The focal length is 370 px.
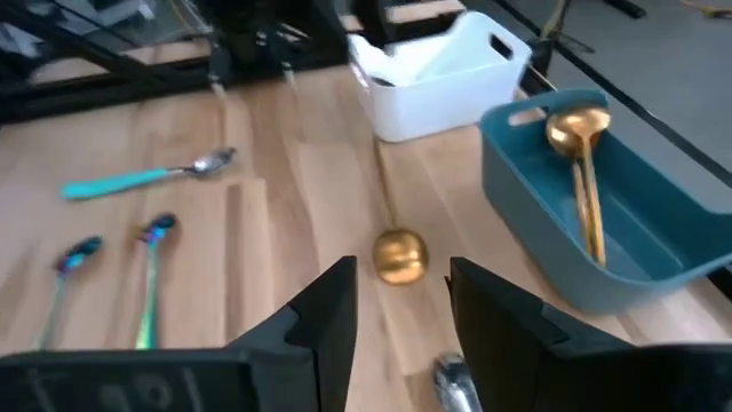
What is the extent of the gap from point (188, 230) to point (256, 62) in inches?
11.82

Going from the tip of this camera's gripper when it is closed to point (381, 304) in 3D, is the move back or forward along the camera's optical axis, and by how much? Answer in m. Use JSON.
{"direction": "forward", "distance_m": 0.208}

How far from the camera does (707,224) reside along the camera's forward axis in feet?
0.978

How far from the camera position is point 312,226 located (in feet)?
1.241

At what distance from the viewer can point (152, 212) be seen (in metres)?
0.400

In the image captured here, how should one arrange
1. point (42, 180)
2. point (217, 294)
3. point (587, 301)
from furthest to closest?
1. point (42, 180)
2. point (217, 294)
3. point (587, 301)

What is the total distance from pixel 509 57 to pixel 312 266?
1.187 ft

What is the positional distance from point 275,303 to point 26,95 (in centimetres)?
53.4

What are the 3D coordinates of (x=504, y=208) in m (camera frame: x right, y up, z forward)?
(0.126, -0.003, 0.356)

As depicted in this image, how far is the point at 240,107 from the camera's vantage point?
1.725 ft

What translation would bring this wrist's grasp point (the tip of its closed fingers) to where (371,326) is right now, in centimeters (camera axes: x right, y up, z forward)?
(-1.2, -8.1, 19.6)

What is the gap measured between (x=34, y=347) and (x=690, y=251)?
55.7 cm

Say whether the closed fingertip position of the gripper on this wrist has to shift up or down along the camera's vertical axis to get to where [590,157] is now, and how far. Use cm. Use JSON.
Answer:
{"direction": "up", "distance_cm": 6.4}

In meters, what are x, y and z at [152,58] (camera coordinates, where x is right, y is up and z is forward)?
(-0.377, 0.250, 0.628)

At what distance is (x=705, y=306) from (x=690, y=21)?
9.888 ft

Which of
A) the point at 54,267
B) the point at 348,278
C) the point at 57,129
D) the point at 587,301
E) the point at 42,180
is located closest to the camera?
the point at 348,278

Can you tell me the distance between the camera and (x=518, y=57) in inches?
17.31

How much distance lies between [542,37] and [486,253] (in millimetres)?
2401

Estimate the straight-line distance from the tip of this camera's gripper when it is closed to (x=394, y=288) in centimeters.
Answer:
22.5

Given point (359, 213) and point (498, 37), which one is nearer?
point (359, 213)

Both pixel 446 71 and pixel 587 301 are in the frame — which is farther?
pixel 446 71

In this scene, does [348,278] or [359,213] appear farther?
[359,213]

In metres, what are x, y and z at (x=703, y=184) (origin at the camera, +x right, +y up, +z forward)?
(1.325, 0.081, 1.472)

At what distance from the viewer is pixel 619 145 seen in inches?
14.16

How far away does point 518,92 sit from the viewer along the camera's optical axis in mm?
510

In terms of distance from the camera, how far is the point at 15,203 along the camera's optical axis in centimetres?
41.9

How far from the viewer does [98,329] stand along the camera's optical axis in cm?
31.4
